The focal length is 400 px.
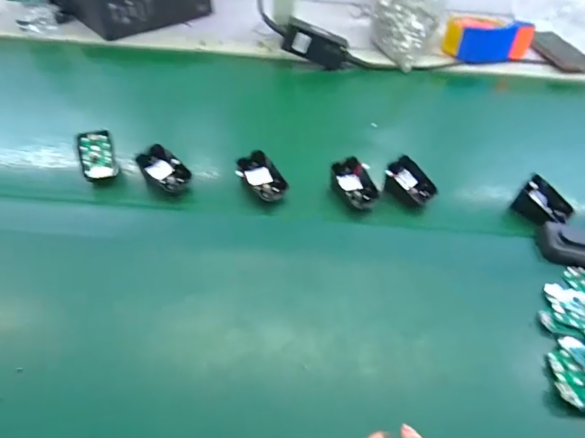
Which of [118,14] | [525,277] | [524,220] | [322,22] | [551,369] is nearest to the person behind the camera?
[551,369]

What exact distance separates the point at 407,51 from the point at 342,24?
208mm

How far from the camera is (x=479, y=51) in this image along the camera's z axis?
2.559ft

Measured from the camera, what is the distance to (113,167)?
52.8 centimetres

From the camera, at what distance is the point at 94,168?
50.8 centimetres

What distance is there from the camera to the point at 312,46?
706mm

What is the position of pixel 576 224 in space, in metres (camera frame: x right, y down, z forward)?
(0.349, 0.007, 0.495)

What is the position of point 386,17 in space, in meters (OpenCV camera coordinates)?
(0.172, -0.372, 0.744)

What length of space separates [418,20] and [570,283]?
21.00 inches

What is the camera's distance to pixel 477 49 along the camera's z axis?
0.78m

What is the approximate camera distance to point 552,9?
0.89 meters

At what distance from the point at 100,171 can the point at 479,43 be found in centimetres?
70.9

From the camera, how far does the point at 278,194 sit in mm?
504

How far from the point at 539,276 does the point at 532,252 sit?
0.118ft

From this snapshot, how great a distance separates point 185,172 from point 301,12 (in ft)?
1.91

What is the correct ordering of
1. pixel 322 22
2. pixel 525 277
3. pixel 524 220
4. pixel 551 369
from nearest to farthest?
pixel 551 369, pixel 525 277, pixel 524 220, pixel 322 22

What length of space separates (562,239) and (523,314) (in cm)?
11.3

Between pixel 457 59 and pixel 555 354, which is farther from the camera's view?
pixel 457 59

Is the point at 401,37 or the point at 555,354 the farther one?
the point at 401,37

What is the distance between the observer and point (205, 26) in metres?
0.82

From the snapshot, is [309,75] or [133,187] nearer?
[133,187]

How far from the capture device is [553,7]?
88.0 centimetres

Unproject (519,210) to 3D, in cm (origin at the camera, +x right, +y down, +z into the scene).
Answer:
(29.3, -1.1, 52.1)
